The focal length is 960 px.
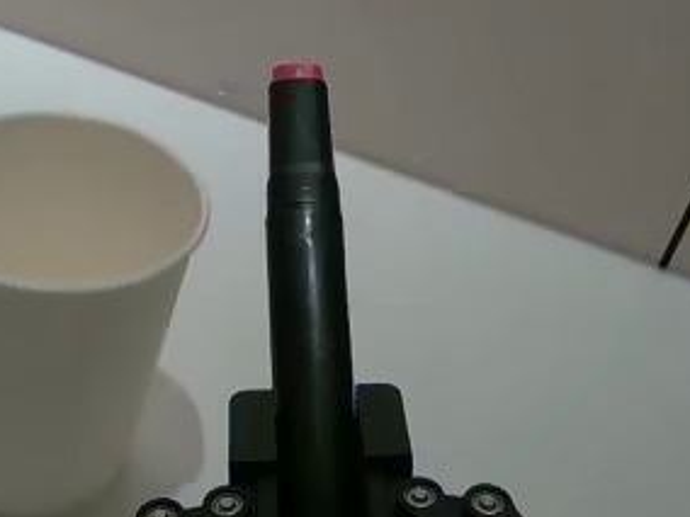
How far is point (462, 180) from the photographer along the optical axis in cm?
53.2

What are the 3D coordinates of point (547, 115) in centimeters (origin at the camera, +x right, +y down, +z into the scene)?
(10.4, -7.5, 49.5)

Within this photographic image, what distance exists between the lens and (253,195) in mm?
494

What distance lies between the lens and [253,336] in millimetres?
415

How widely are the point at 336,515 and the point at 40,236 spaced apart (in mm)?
191

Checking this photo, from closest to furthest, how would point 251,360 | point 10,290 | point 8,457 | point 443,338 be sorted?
point 10,290 < point 8,457 < point 251,360 < point 443,338

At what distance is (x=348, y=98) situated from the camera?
1.721 ft

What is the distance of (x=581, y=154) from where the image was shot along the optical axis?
1.642 ft

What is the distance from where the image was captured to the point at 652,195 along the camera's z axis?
50.2 centimetres

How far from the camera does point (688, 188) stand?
1.622 ft

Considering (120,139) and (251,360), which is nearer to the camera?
(120,139)

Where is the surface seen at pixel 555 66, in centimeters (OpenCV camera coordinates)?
(10.5, -9.7, 47.8)

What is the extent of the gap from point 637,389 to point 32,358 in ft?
0.951

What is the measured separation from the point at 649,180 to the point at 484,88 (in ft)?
0.316

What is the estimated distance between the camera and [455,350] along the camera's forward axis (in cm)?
44.1

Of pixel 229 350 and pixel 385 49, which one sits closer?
pixel 229 350

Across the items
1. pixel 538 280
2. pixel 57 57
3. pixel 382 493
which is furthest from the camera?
pixel 57 57

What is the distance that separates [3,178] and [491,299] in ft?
0.839

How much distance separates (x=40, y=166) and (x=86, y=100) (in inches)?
9.28

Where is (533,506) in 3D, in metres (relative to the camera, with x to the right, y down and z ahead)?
(0.072, 0.094, 0.386)

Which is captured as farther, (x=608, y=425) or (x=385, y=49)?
(x=385, y=49)

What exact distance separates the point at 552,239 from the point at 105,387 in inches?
12.09

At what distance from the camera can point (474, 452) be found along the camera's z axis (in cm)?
39.7
